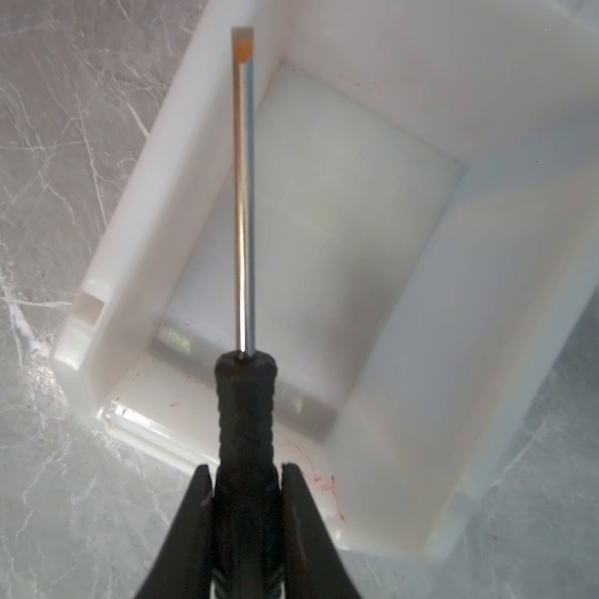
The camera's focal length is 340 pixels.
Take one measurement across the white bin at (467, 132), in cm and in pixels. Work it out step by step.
True size ≈ 12.2 cm
Opposite edges: (157, 117), (574, 323)
Size in the image = √((574 − 157)² + (323 − 117)²) = 465 px
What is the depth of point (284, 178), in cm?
16.1
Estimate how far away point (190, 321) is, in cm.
16.5
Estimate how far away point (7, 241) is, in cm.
16.3
